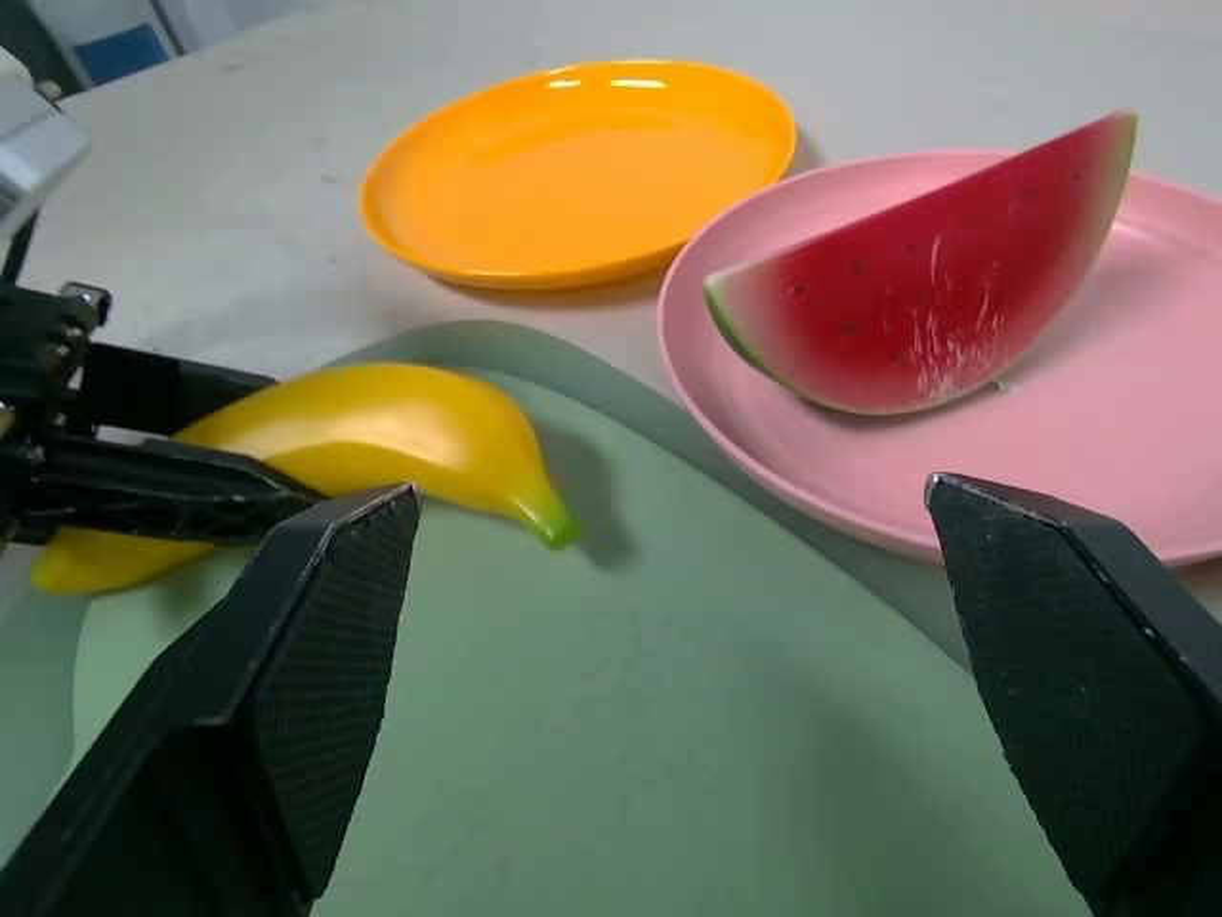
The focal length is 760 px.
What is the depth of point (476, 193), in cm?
38.8
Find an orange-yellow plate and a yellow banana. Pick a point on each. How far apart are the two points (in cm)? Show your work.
Orange-yellow plate: at (600, 153), depth ≈ 39.6 cm
Yellow banana: at (346, 428), depth ≈ 22.5 cm
Offset in the image plane ≈ 17.0 cm
Depth offset = 39.6 − 22.5 = 17.1 cm
Straight-line distance = √(offset in the image plane² + depth offset²) = √(17.0² + 17.1²) = 24.1 cm
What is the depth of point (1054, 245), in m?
0.22
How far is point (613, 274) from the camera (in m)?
0.30
